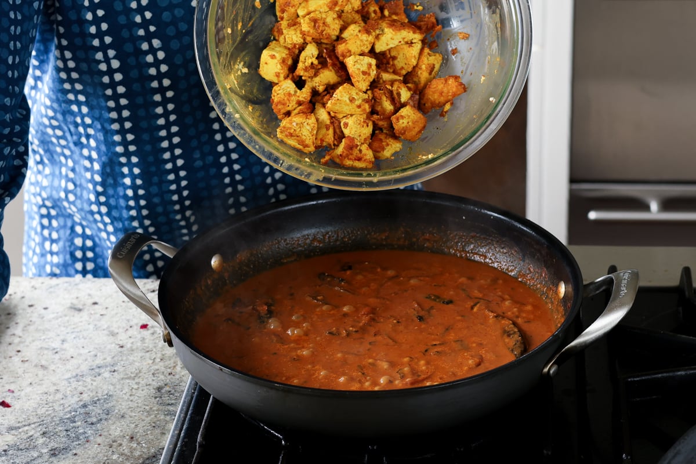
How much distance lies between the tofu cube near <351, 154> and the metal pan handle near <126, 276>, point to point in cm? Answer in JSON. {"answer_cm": 17.4}
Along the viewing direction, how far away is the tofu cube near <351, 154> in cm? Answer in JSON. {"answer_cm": 74.6}
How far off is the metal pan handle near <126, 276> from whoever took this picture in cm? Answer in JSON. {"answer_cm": 71.9}
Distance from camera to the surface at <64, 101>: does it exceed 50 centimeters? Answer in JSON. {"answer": true}
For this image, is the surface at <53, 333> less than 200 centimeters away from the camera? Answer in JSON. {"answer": true}
